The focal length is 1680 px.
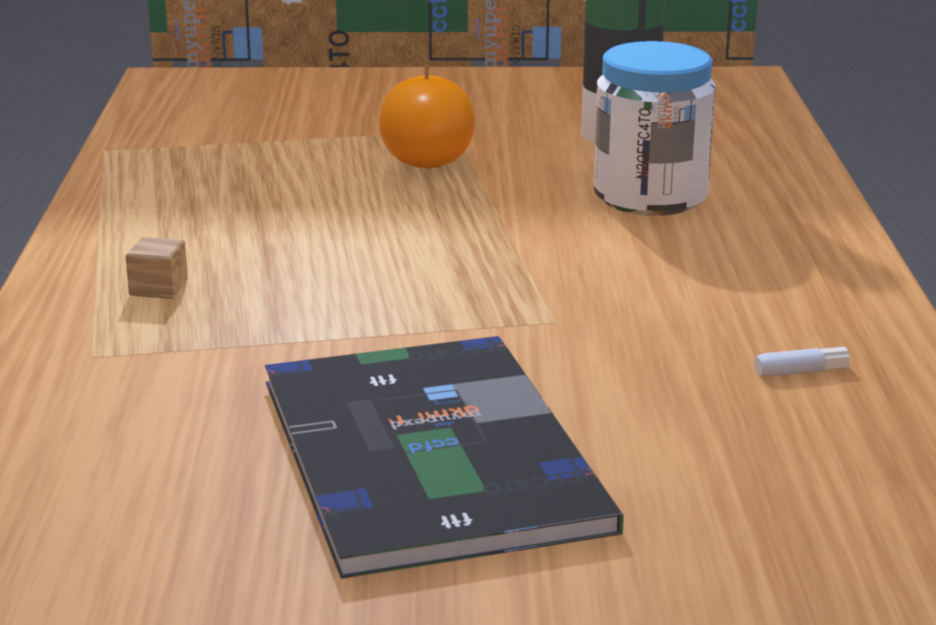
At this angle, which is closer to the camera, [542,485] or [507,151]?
[542,485]

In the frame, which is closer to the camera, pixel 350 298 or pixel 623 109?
pixel 350 298

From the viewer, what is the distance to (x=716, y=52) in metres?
1.67

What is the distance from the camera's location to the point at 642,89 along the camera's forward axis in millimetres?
1122

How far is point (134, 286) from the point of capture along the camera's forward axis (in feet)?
3.39

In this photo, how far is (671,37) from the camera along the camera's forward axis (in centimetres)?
166.5

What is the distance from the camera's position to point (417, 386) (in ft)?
2.97

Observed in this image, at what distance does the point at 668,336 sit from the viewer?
988 millimetres

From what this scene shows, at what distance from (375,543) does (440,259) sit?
35.4cm

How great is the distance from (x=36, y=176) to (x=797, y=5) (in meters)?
2.03

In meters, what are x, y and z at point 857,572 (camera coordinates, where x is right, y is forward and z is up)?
(0.178, 0.765, -0.119)

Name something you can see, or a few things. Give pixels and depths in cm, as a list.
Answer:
- plug [801, 361]: 93.8 cm
- jar [654, 128]: 112.7 cm

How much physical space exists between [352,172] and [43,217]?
226 mm

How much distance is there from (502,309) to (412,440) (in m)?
0.19

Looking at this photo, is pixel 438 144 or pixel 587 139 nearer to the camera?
pixel 438 144

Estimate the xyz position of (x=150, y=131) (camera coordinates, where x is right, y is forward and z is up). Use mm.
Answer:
(-250, 1319, 142)

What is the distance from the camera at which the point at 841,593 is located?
0.75 m

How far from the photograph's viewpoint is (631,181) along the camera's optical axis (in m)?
1.15
